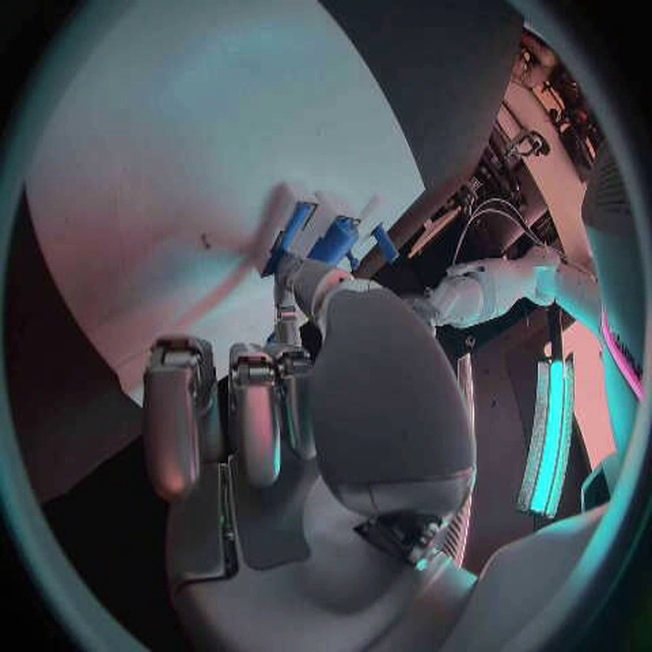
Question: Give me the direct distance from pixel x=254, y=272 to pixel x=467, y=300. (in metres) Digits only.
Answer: 0.420

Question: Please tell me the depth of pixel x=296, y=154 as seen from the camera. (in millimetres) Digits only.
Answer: 78

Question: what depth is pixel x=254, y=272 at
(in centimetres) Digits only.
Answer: 13.8

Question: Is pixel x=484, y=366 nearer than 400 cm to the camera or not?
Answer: Yes

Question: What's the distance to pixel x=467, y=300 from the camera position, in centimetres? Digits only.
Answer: 32.5

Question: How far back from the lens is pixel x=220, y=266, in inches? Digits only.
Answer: 4.1

